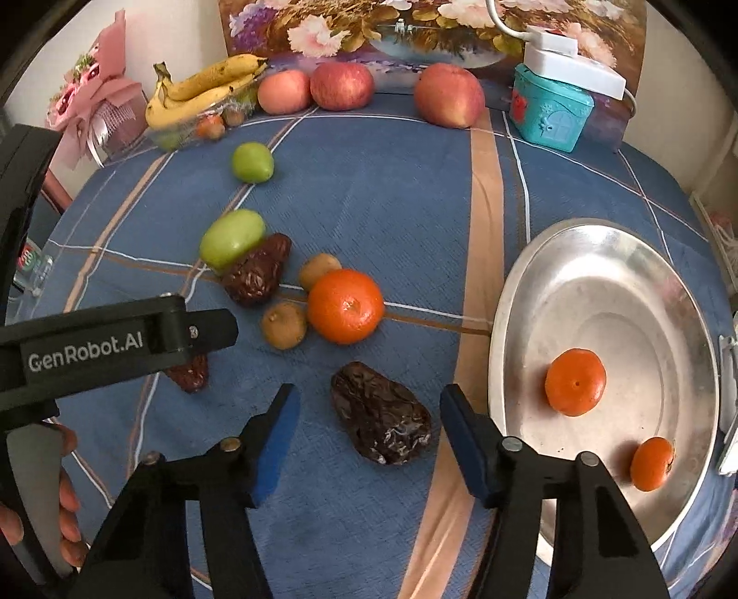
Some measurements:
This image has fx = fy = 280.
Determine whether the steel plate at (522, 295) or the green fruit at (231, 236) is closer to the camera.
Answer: the steel plate
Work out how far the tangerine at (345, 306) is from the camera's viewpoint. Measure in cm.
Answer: ~13.9 cm
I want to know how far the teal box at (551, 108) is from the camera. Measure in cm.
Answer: ~18.4 cm
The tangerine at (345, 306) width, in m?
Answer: ~0.040 m
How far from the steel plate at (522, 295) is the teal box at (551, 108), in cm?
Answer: ~23.2 cm
